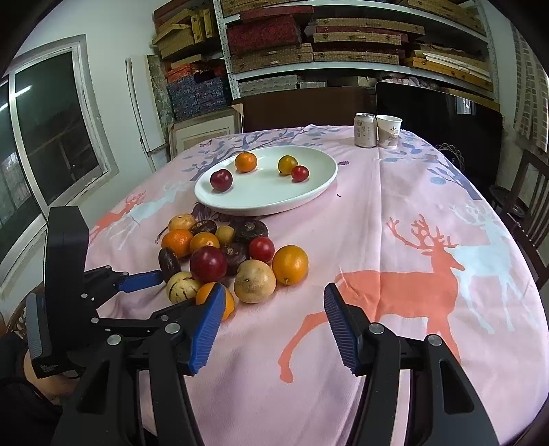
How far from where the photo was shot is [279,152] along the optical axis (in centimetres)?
45.4

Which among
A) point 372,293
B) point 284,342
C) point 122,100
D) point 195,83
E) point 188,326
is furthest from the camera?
point 195,83

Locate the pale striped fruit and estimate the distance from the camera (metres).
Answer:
[182,290], 0.190 metres

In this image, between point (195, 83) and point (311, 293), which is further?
point (195, 83)

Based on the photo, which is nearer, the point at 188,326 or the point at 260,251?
the point at 188,326

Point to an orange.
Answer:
[229, 304]

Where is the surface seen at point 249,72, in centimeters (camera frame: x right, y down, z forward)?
(-17.0, -105.6, 108.1)

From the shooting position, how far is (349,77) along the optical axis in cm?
101.1

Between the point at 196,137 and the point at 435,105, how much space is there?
162.6cm

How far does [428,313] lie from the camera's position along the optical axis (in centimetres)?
14.9

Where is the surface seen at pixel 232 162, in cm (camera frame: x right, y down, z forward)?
(-9.8, -16.0, 44.7)

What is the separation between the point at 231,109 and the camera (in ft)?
4.015

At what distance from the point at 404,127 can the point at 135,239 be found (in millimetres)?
1339

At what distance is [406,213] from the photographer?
0.861 ft

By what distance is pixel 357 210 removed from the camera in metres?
0.289

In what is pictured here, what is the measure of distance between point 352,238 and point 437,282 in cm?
11.7

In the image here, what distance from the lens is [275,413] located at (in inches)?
4.26

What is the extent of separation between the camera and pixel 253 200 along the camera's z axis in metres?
0.341

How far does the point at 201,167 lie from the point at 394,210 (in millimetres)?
483
